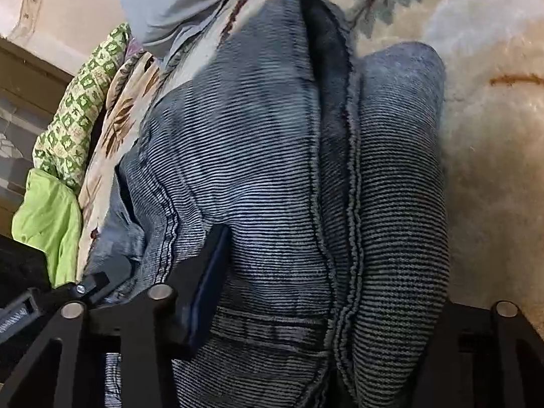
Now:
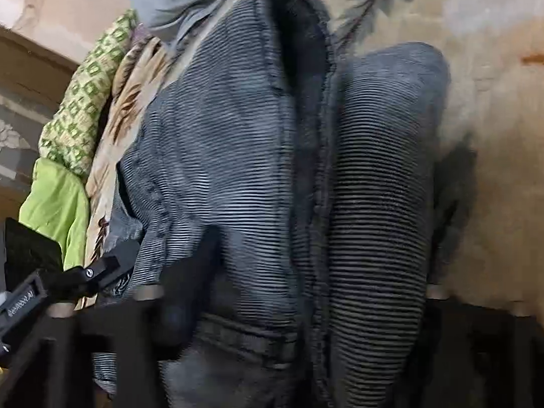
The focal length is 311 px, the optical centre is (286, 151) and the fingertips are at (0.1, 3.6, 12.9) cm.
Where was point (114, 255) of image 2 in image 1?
[103, 270]
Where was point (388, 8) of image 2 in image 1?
[369, 31]
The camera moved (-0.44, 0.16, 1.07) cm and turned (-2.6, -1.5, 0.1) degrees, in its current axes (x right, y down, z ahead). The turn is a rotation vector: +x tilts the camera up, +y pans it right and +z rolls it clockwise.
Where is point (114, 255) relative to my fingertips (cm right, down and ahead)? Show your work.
In image 1: (103, 270)
Lens distortion: too large to triangulate
Depth ≈ 16.7 cm
Right of the camera ≈ -10.9 cm
Down from the camera ≈ 6.5 cm
Offset = (right, down, depth) - fingertips = (-10.9, 6.5, 16.7) - (0.1, 3.6, 12.9) = (-11.0, 2.9, 3.8) cm
If I closed now, would that point be between the fingertips? no
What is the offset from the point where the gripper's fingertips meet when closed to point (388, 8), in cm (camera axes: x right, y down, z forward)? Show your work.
In image 1: (369, 31)
Lens distortion: too large to triangulate
Depth ≈ 16.9 cm
Right of the camera ≈ 6.3 cm
Down from the camera ≈ -8.8 cm
Offset = (right, down, depth) - fingertips = (6.3, -8.8, 16.9) - (0.1, 3.6, 12.9) = (6.2, -12.4, 4.0) cm
If I closed now, would that point be between the fingertips? no
